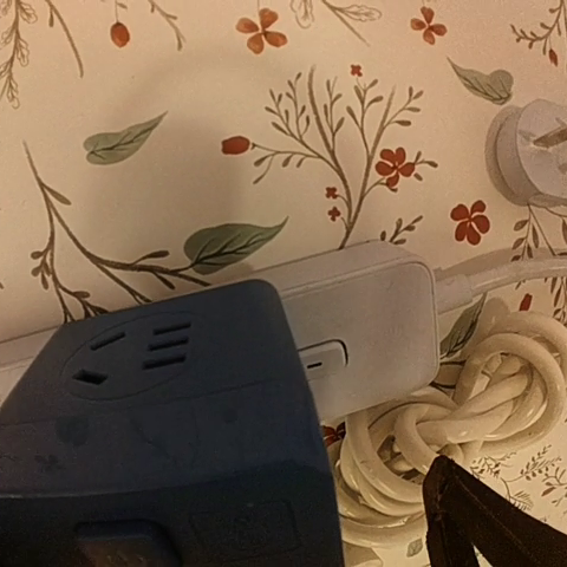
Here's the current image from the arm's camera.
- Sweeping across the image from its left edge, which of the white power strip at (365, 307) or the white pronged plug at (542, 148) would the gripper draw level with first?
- The white power strip
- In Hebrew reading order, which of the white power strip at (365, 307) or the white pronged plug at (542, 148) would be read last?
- The white power strip
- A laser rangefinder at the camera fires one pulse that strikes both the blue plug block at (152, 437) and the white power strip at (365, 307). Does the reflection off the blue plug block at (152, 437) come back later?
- No
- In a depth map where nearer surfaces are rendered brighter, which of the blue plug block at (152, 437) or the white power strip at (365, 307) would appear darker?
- The white power strip
